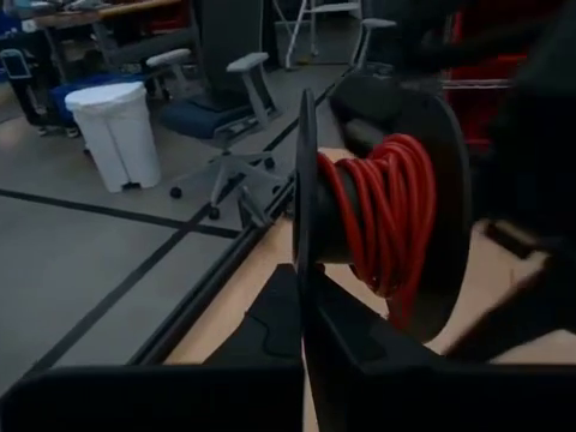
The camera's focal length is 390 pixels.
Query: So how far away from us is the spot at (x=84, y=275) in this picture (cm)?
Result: It's 175.1 centimeters away.
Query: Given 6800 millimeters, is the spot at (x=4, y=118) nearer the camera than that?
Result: yes
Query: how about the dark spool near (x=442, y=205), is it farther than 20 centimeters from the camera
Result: no
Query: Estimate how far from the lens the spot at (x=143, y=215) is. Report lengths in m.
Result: Roughly 2.147 meters.
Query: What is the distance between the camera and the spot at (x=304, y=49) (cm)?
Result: Roughly 489.1 centimeters.
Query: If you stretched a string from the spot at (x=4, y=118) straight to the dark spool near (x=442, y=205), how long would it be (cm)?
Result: ~528.0 centimeters
